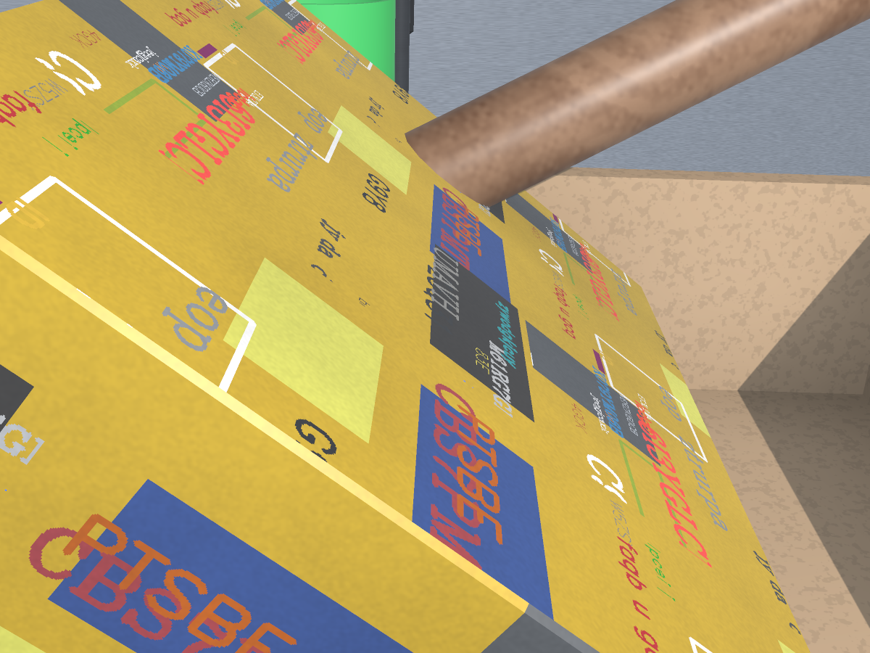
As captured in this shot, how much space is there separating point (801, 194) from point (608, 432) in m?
0.17

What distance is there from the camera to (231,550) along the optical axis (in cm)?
10.4

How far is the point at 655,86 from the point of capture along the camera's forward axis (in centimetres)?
23.1

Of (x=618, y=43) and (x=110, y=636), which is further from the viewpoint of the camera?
(x=618, y=43)

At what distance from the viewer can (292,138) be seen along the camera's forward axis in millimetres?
174

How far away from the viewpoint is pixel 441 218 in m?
0.20

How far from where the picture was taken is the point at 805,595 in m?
0.24

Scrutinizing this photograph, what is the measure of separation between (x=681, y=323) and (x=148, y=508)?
252mm

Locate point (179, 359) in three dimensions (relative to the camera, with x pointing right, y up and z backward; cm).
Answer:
(-2.5, -0.3, -9.6)

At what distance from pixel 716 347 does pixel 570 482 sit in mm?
204

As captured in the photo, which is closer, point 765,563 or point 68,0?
point 68,0

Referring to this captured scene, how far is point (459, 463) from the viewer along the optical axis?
0.12 m

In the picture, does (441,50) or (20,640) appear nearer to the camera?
(20,640)

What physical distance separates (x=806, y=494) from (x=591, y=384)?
0.13 m

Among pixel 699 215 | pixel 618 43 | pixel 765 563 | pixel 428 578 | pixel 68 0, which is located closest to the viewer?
pixel 428 578

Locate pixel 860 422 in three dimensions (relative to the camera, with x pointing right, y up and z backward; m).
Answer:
(0.135, -0.031, -0.319)

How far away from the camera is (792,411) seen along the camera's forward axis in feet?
1.06

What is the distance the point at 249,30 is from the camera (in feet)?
0.69

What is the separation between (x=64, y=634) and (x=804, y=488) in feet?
0.74

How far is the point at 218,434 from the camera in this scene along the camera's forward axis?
0.324 ft

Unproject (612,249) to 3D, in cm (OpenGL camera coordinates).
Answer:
(5.6, 2.4, -31.8)

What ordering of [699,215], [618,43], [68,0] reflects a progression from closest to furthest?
[68,0] < [618,43] < [699,215]
